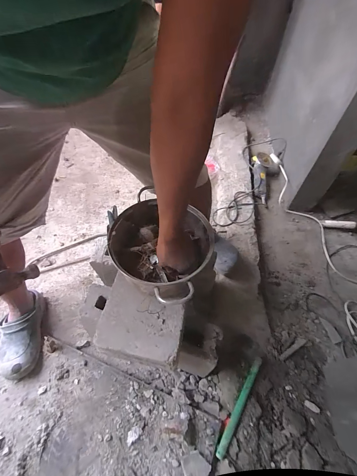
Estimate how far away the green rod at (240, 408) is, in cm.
66.3
